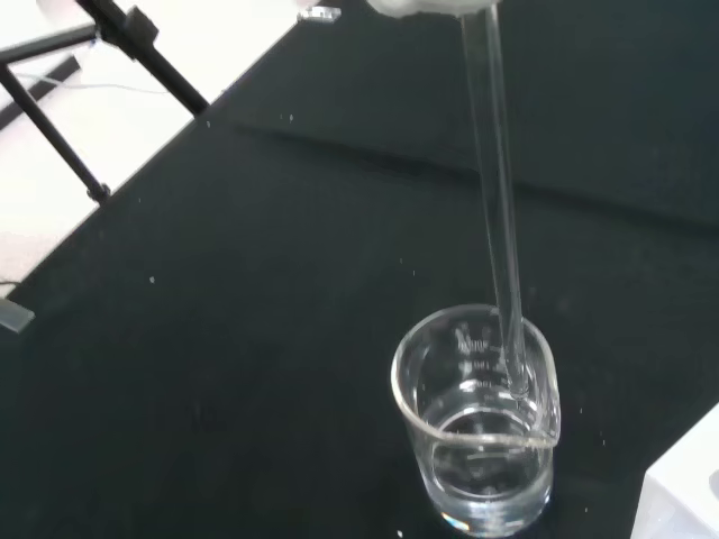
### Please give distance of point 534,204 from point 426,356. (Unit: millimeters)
approx. 210 mm

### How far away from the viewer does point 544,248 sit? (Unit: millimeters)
approx. 457 mm

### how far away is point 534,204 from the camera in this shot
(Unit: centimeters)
approx. 48.6 cm

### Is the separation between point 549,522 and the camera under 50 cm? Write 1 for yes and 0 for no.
1

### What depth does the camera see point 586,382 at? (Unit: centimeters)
approx. 38.5 cm

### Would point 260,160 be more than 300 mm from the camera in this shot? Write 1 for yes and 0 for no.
1

